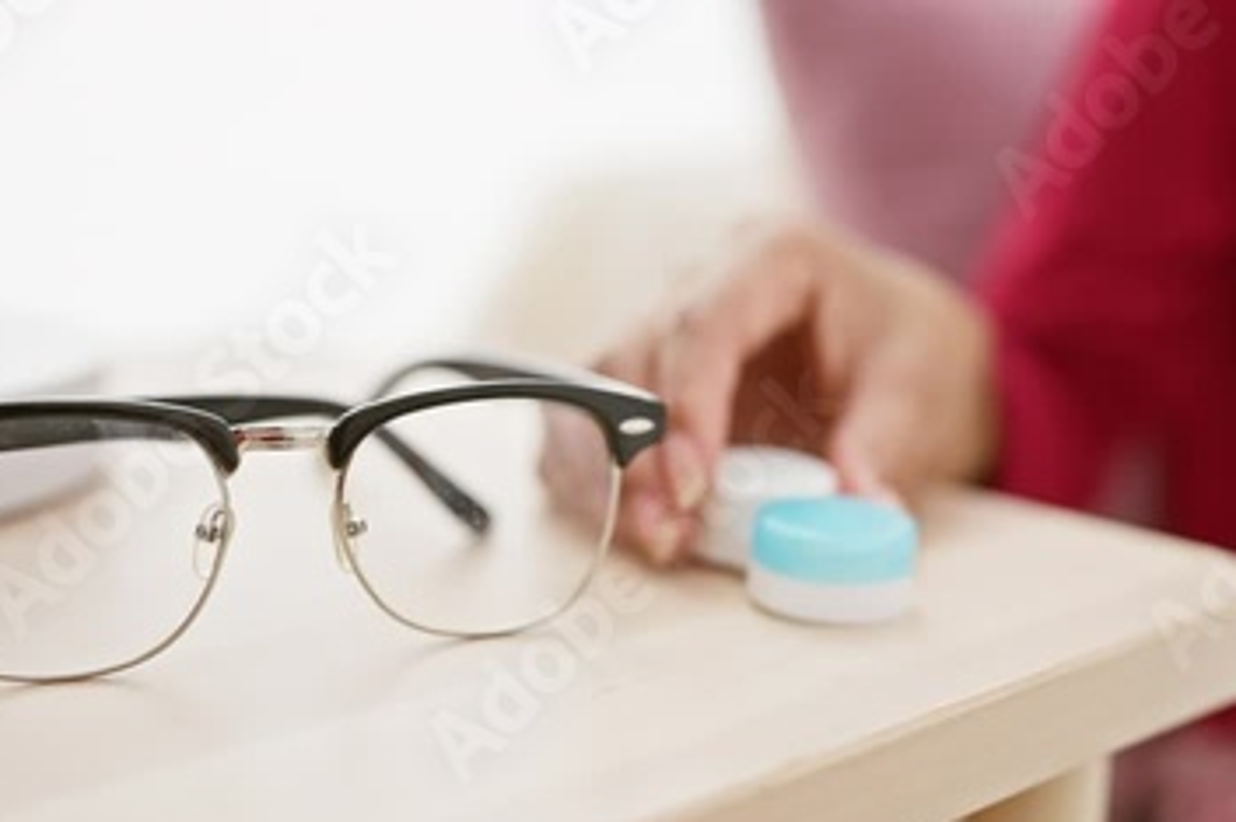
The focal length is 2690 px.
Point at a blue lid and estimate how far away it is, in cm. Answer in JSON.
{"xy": [835, 540], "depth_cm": 46.1}
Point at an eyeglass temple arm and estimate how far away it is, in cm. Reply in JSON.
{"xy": [337, 411], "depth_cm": 48.8}
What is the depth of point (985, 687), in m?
0.440
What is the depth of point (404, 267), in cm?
67.8
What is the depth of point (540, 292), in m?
0.712
